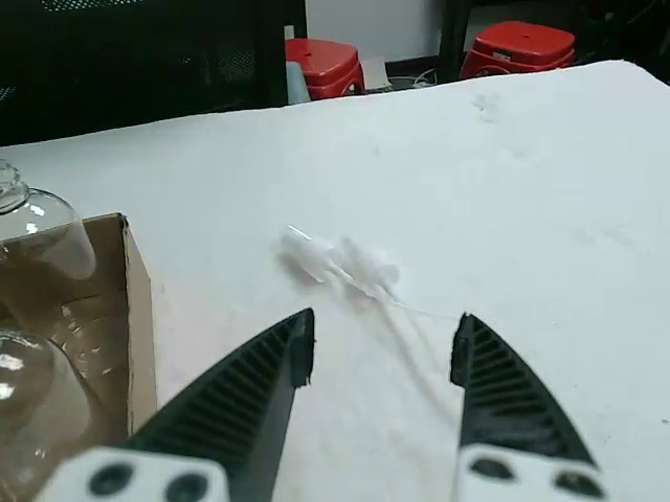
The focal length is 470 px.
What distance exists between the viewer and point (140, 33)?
1.665 feet

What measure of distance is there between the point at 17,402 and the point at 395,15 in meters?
2.263

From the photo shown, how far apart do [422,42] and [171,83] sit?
1.966 meters

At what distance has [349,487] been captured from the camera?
204 millimetres

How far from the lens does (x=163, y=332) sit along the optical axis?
258mm

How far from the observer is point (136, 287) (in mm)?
238

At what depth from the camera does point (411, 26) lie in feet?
7.193

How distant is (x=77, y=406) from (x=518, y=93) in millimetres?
432

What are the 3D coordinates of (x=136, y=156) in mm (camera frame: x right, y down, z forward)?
(-172, -79, 393)

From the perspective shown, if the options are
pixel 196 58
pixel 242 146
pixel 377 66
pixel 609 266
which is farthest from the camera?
pixel 377 66

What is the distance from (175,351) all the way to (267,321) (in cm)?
5.0

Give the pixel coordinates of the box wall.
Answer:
[137, 315]

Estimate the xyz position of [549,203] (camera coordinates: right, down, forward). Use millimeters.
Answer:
(144, -34, 333)

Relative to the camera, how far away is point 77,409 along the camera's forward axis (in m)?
0.224

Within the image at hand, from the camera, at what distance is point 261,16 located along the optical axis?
1.723ft

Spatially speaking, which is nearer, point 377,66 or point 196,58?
point 196,58

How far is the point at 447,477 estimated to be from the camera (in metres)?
0.205

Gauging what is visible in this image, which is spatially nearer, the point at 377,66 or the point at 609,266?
the point at 609,266
